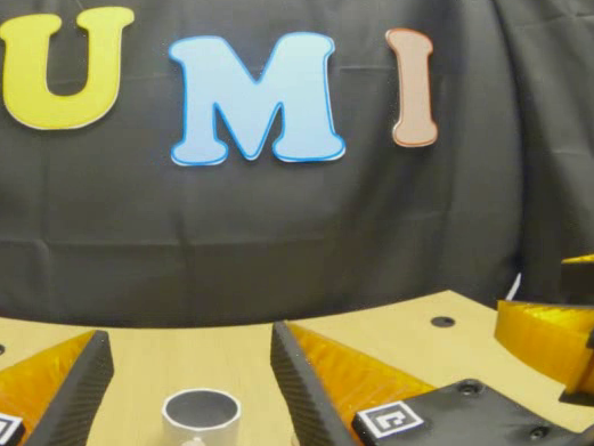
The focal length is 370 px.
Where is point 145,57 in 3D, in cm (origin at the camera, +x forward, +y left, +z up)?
(58.1, 27.4, 35.7)

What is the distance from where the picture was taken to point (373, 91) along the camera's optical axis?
736mm

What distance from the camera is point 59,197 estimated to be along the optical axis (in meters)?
0.58

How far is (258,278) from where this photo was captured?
2.447 ft

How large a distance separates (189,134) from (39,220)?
357 mm

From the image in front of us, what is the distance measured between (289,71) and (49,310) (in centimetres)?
74.8

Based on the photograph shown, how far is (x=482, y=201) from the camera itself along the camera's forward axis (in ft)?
2.64

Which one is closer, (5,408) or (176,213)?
(5,408)

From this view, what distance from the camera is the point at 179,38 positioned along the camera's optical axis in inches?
23.26

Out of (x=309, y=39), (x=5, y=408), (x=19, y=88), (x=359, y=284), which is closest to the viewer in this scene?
(x=5, y=408)

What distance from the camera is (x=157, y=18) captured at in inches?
22.41

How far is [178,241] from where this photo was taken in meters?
0.67

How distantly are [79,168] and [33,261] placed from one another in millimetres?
243

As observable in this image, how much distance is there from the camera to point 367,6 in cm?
68.8

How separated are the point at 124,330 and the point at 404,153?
719mm

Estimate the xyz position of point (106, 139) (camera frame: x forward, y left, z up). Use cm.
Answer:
(59.0, 34.9, 17.2)

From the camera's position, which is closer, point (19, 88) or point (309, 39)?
point (19, 88)
